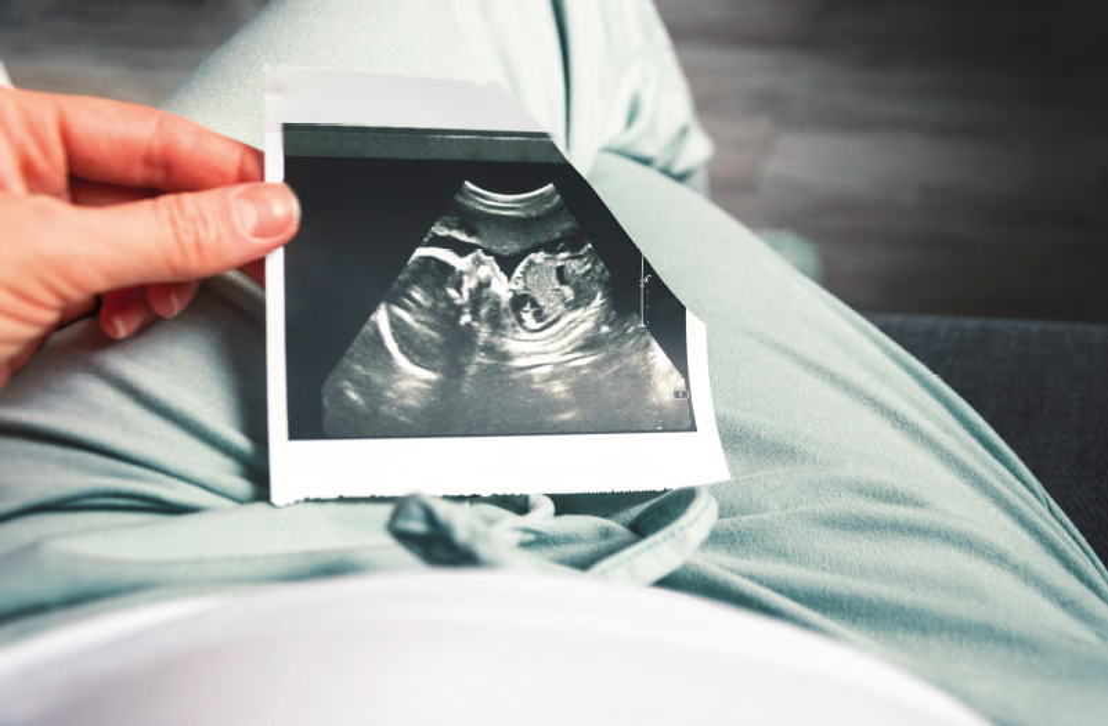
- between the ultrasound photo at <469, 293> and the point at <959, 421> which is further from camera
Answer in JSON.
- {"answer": "point at <959, 421>"}
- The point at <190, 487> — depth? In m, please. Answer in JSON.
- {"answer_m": 0.197}
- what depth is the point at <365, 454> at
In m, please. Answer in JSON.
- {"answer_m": 0.203}
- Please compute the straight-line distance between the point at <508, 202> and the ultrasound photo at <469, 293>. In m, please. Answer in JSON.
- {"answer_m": 0.027}
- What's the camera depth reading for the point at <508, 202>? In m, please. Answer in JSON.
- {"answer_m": 0.220}
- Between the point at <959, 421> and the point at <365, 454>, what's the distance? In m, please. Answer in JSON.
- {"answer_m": 0.183}
